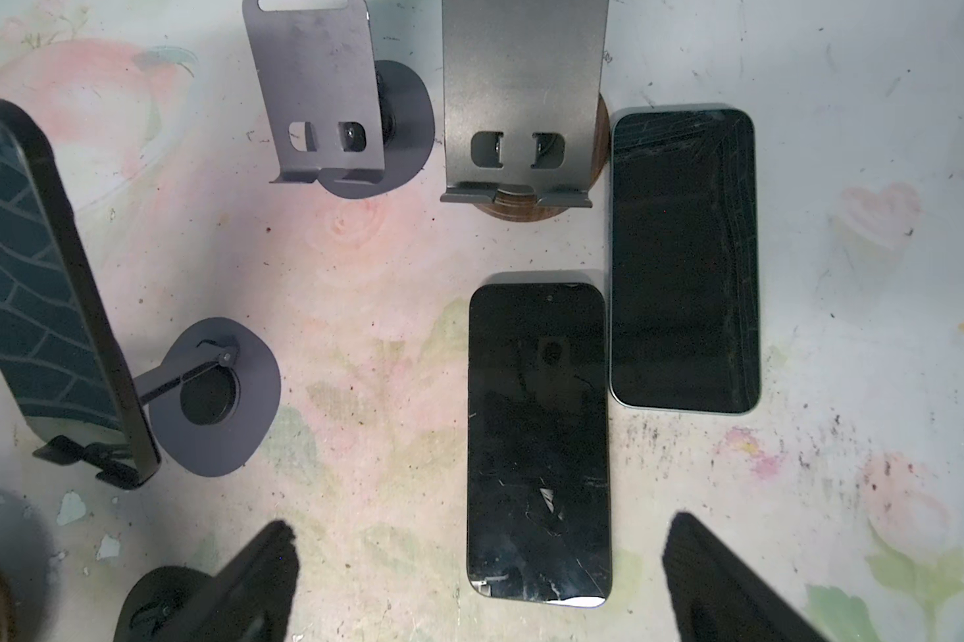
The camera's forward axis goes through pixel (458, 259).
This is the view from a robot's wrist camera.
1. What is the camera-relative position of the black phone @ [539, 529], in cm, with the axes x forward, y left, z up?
(22.3, -3.3, -11.4)
